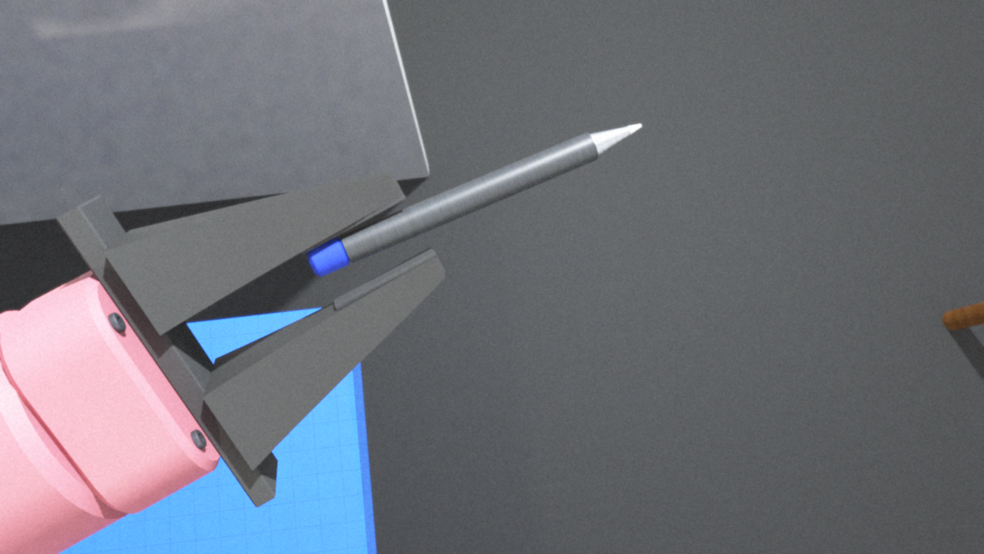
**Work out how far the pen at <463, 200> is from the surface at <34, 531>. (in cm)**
12.7

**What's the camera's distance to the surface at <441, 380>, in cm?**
112.6

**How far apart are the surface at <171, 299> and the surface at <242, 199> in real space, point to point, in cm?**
103.7

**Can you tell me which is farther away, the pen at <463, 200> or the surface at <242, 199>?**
surface at <242, 199>

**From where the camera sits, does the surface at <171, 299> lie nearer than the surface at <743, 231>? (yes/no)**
Yes

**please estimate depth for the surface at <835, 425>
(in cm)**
111.1

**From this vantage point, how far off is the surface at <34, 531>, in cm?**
18.2

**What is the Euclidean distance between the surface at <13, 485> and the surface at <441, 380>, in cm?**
95.7

